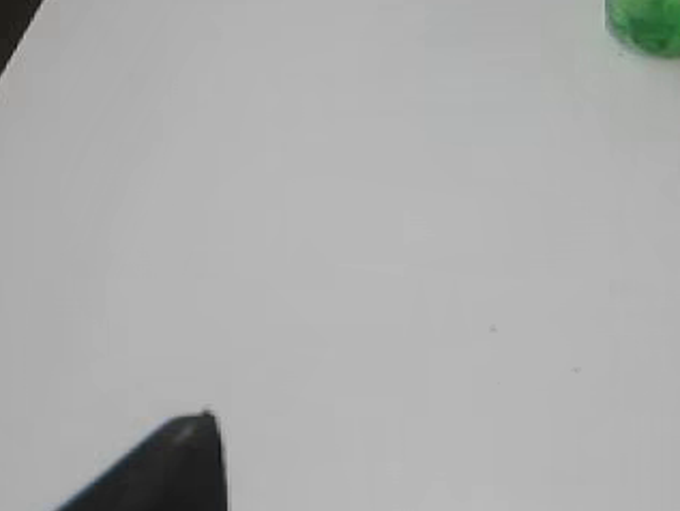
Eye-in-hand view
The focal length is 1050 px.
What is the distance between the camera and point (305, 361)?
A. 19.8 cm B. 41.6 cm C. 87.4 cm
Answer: B.
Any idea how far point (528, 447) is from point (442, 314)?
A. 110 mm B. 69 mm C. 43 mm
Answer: B.
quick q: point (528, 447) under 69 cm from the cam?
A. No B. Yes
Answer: B.
